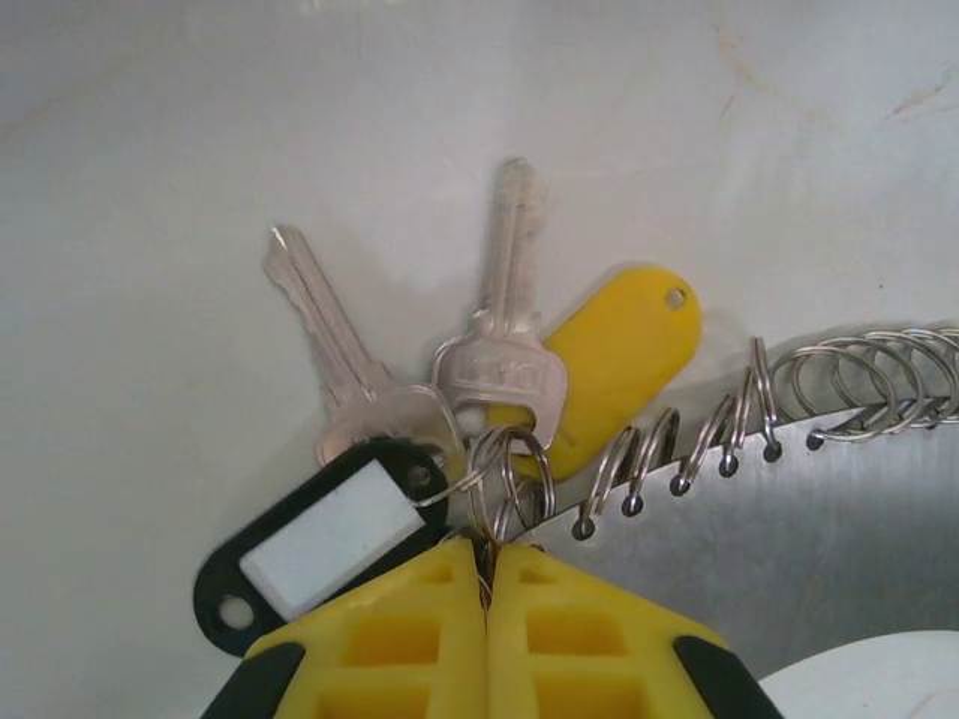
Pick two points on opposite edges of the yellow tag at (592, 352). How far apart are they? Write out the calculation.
Physical span ≈ 2.3 cm
Opposite edges: (562, 322), (645, 405)
Apparent span = √((645 − 562)² + (405 − 322)²) = 117 px
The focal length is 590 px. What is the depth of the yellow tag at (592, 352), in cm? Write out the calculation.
Distance = focal length × physical span ÷ apparent span = 590 × 2.3 ÷ 117 = 11.6 cm
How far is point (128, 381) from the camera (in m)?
0.10
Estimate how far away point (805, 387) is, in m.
0.12
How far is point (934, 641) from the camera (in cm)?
13.5
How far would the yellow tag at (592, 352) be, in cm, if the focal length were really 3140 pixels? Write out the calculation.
Distance = focal length × physical span ÷ apparent span = 3140 × 2.3 ÷ 117 = 61.7 cm
